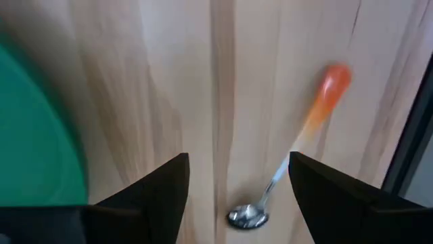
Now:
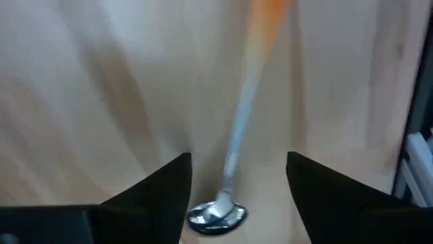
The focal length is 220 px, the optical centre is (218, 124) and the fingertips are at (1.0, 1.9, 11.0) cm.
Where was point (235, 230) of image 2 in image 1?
[256, 229]
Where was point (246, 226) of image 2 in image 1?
[264, 228]
